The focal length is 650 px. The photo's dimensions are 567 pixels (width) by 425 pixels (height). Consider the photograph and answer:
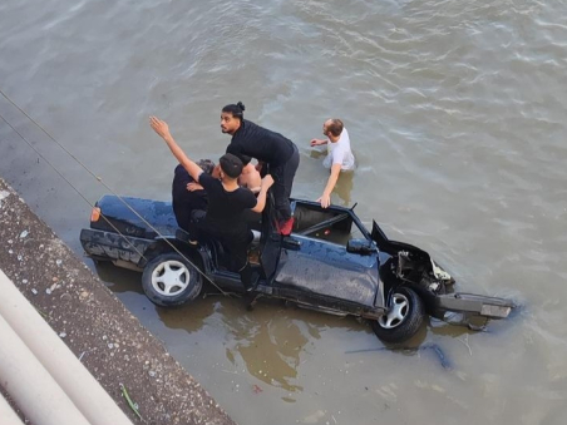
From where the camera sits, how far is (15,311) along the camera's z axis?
8.52ft

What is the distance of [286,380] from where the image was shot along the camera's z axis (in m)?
6.15

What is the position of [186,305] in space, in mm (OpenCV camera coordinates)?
(-973, 939, 6640)

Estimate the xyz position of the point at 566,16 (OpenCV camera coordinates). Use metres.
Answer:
(4.15, -2.88, 9.20)

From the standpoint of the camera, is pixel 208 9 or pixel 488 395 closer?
pixel 488 395

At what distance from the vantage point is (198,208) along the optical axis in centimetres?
634

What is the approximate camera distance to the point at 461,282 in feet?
22.2

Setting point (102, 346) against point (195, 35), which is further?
point (195, 35)

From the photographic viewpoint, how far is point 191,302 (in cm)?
660

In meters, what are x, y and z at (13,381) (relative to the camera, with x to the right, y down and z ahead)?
(-0.89, 0.56, 2.23)

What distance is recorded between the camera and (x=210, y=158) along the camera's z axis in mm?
8266

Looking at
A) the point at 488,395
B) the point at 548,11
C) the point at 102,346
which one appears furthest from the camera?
the point at 548,11

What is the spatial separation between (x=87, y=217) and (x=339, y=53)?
4.24 meters

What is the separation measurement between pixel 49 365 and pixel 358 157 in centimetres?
615

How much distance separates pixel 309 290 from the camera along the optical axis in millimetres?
5997

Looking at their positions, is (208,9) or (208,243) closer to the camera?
(208,243)

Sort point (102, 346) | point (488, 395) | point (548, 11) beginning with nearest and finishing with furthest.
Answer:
point (102, 346) < point (488, 395) < point (548, 11)

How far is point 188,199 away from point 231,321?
1.32 metres

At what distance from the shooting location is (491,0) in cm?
958

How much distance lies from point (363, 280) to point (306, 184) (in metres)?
2.39

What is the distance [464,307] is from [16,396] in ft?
15.3

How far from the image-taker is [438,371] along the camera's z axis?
605 centimetres

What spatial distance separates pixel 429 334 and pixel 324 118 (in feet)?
11.6
